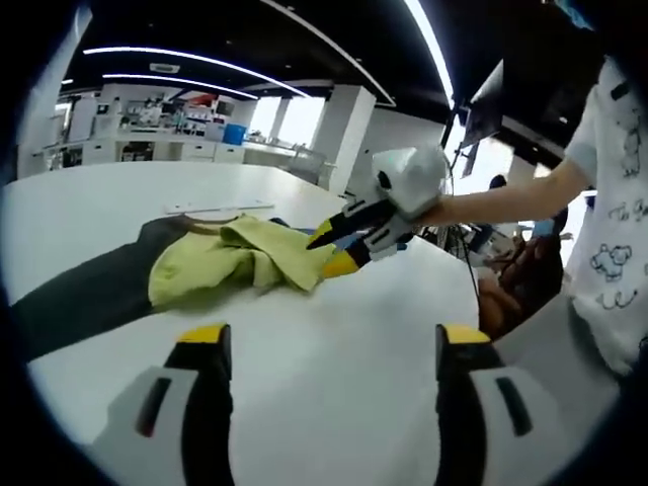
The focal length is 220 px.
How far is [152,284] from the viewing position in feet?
0.586

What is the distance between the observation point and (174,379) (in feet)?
0.158

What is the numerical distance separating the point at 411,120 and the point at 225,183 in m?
5.194

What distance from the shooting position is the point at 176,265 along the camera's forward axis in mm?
221

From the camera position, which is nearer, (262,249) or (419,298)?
(262,249)

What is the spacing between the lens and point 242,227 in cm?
29.9

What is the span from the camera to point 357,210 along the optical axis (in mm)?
278

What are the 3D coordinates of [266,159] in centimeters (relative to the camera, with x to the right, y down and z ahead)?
(-93.6, -112.0, 281.1)

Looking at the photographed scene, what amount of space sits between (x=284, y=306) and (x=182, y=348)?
0.612 ft

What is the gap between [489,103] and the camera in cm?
61.0

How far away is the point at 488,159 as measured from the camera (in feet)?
11.248

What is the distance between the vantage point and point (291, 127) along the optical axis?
545.2cm

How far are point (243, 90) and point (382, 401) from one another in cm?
777.2

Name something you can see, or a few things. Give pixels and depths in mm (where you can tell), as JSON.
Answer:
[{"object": "white printed shirt", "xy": [618, 252]}, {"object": "long black template", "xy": [81, 294]}, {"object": "yellow garment", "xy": [233, 263], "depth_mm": 236}, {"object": "white table", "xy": [304, 395], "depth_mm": 151}]

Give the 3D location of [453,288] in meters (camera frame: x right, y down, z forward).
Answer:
(0.295, 0.122, 0.453)

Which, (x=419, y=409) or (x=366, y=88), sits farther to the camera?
(x=366, y=88)

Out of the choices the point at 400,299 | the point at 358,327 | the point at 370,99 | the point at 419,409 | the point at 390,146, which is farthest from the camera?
the point at 390,146

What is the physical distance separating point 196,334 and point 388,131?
5.609m
